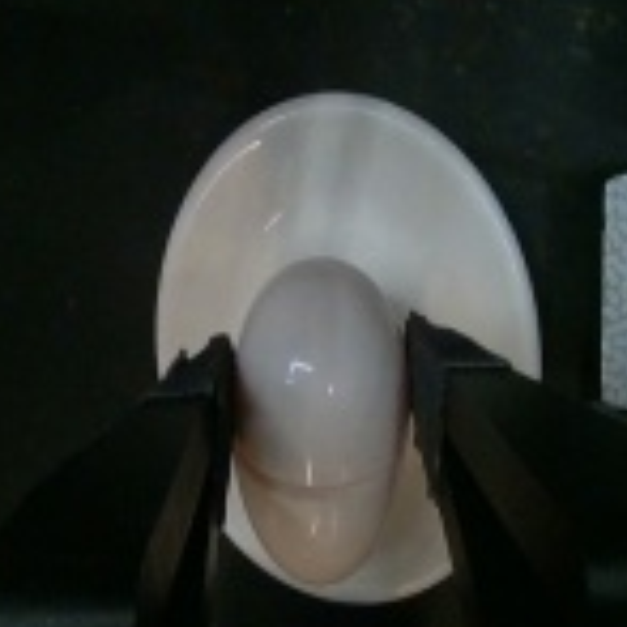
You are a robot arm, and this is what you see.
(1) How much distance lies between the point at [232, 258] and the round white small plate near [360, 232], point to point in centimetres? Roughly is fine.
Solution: 4 cm
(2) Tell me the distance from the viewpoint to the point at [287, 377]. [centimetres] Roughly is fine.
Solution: 13 cm
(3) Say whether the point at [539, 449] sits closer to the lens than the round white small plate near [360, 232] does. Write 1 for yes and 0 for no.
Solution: 1
